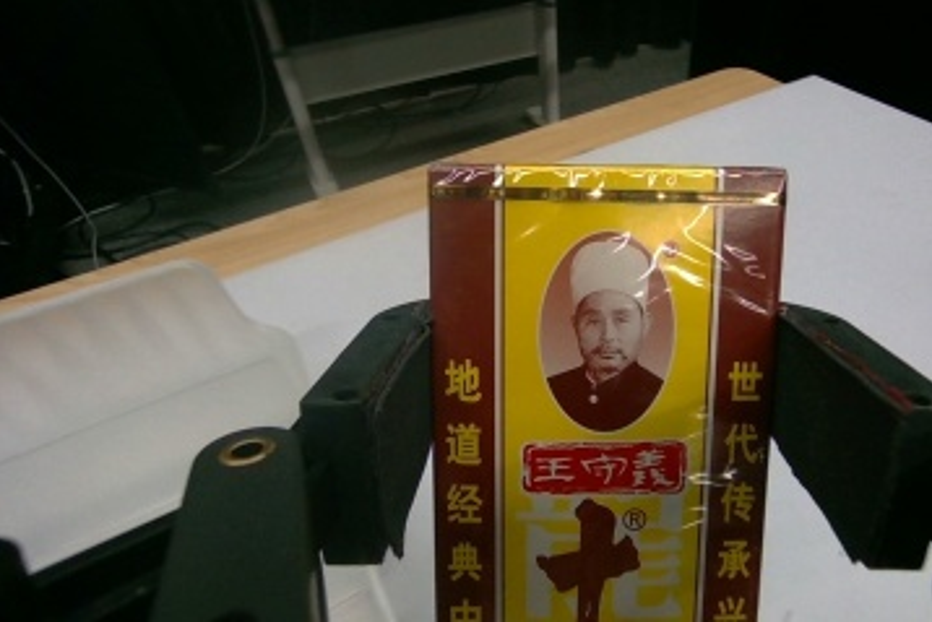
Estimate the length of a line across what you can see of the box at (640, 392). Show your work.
True size: about 5.3 cm
Edge pixels: (436, 392), (771, 392)
Size in pixels = 771 - 436 = 335 px
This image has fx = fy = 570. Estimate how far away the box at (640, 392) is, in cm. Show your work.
Distance from the camera = focal length * true size / size in pixels = 570 * 5.3 / 335 = 9.0 cm
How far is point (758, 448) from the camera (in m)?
0.092
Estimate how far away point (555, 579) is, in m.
0.096
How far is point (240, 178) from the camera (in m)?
1.606
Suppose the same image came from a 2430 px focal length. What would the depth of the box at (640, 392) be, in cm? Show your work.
Distance from the camera = focal length * true size / size in pixels = 2430 * 5.3 / 335 = 38.4 cm
